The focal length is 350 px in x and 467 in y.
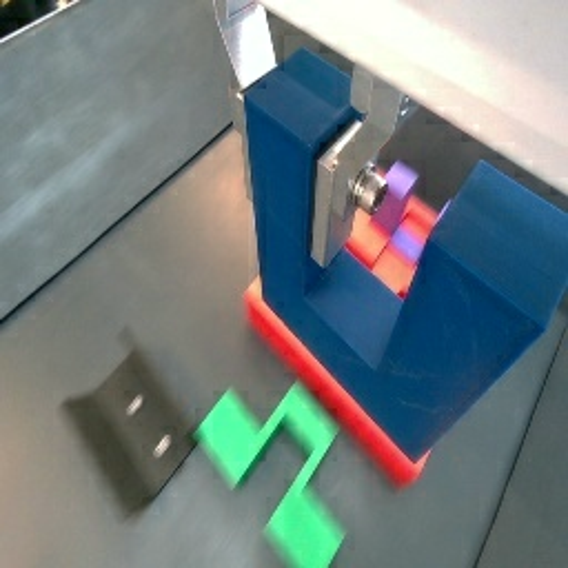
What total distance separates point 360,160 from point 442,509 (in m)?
0.364

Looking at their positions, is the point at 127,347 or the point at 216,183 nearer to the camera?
the point at 127,347

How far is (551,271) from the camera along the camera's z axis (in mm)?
83

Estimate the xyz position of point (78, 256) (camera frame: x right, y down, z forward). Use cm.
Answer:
(-27.8, -2.9, 48.1)

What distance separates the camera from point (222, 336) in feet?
1.442

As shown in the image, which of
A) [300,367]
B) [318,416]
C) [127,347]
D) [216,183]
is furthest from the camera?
[216,183]

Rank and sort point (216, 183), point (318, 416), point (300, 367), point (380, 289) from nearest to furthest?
point (380, 289) < point (318, 416) < point (300, 367) < point (216, 183)

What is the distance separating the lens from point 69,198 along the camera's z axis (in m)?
0.471

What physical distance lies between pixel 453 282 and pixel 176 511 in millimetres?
355

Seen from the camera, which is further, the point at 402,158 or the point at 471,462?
the point at 402,158

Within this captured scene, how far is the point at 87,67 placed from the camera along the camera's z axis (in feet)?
1.560

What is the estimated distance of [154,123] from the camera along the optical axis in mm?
527

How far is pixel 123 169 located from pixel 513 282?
1.720 feet

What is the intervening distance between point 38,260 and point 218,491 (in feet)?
1.073

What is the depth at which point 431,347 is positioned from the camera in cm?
11.3

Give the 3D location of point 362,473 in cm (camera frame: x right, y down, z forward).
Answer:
(9.3, 15.6, 37.7)

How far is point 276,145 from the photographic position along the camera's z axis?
0.387ft

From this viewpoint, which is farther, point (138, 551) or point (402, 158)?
point (402, 158)

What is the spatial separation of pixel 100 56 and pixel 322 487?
515 millimetres

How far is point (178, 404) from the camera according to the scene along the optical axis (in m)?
0.401

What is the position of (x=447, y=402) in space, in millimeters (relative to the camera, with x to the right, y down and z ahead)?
(61, 32, 125)

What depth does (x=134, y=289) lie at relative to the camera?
463 millimetres
